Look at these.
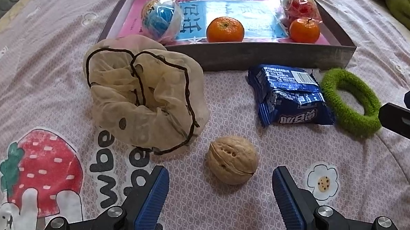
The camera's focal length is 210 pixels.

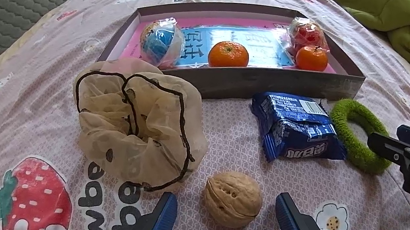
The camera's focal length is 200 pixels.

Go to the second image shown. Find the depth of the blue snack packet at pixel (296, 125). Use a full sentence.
The camera is separated from the blue snack packet at pixel (296, 125) by 135 millimeters.
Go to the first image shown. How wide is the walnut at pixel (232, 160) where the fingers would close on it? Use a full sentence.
The width of the walnut at pixel (232, 160) is 35 millimeters.
